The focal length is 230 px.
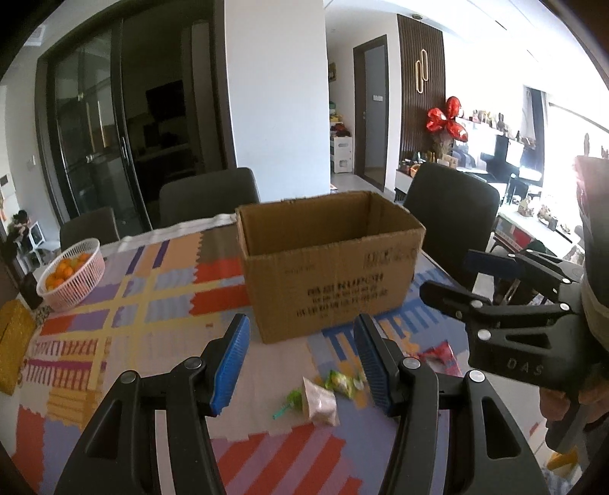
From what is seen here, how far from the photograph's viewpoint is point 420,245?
0.281 m

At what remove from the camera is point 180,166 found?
2763 millimetres

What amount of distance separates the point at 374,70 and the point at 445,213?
3.121 m

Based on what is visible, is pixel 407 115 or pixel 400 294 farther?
pixel 407 115

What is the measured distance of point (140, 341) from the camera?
31.4 centimetres

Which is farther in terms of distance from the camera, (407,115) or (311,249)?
(407,115)

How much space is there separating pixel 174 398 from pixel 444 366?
0.316 metres

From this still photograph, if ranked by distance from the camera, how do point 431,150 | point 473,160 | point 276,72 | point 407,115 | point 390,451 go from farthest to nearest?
point 473,160, point 431,150, point 407,115, point 276,72, point 390,451

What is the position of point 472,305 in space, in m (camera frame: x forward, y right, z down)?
(0.100, 0.092, 0.025)

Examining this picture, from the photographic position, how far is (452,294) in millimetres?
119

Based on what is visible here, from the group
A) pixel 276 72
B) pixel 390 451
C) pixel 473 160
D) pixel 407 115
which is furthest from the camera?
pixel 473 160

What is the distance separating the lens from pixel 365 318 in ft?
0.350

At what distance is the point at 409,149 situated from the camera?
224.6 centimetres

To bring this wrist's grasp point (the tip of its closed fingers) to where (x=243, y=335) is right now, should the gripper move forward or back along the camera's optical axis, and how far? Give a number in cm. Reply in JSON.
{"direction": "back", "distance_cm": 2.6}

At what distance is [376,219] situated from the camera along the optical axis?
1.279ft

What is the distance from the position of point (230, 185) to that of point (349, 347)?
68.1cm

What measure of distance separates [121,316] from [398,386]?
495mm

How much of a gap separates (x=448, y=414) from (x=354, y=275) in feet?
0.744

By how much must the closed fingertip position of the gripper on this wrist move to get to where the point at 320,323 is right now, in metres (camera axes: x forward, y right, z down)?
(0.189, 0.027, 0.056)

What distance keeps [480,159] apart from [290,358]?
406.6cm

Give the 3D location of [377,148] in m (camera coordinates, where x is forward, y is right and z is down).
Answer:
(3.135, 1.145, -1.677)

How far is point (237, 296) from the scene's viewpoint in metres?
0.404

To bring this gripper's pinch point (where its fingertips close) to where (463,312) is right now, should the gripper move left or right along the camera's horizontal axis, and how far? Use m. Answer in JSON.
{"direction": "right", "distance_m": 0.089}

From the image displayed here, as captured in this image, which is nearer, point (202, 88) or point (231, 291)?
point (231, 291)

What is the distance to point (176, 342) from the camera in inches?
12.54

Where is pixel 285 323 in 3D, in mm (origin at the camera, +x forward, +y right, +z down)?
(300, -21, 85)

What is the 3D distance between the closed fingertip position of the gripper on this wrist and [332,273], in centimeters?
14.3
